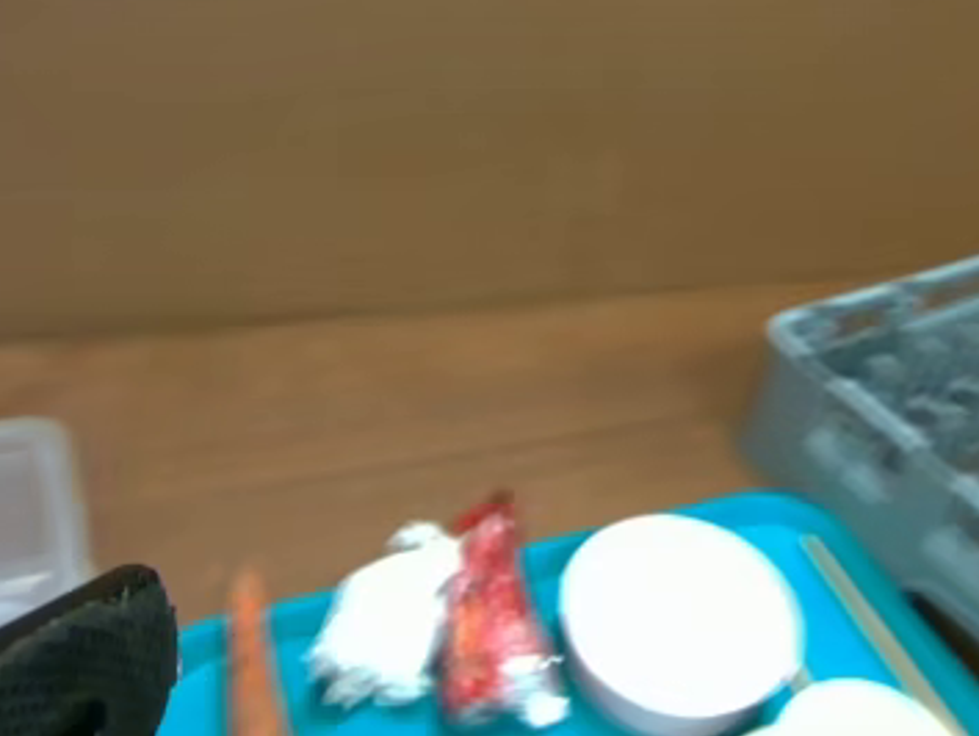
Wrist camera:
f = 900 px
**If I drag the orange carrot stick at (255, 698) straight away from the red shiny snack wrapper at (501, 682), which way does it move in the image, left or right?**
left

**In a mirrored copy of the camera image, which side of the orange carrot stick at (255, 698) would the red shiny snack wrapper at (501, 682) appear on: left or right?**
left

